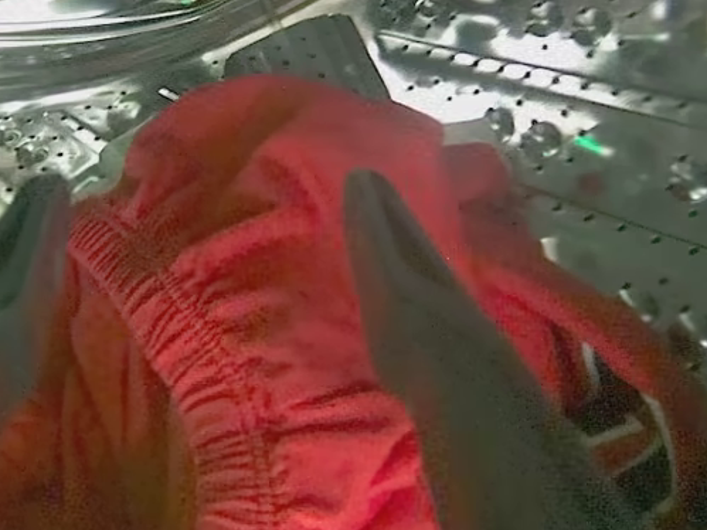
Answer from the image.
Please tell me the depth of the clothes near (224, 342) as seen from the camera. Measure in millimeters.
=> Maybe 165 mm.
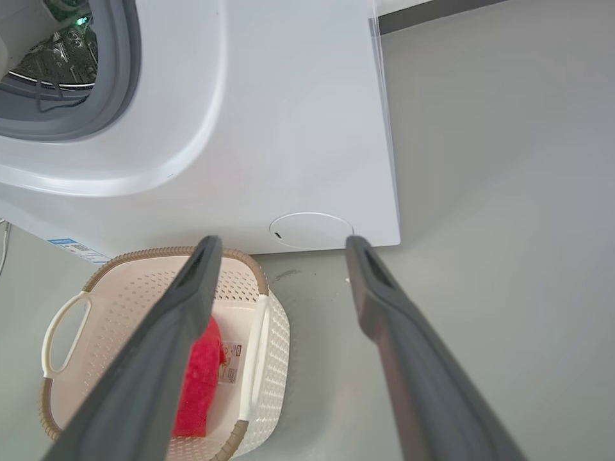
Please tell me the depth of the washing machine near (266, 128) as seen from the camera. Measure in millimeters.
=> Maybe 274 mm.
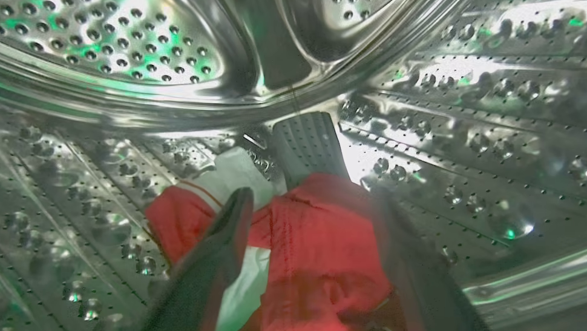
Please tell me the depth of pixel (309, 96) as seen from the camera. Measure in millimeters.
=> Maybe 337 mm.
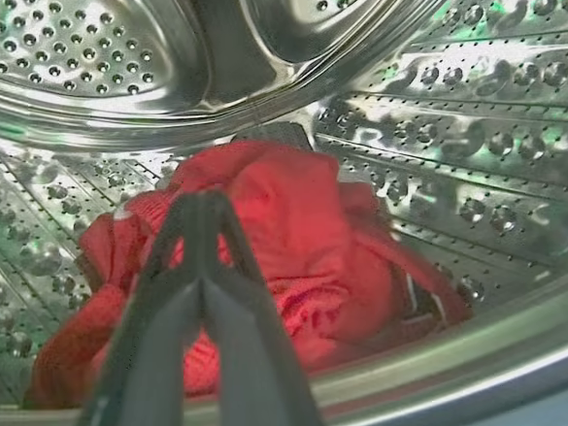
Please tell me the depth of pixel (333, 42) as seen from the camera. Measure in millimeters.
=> Maybe 404 mm.
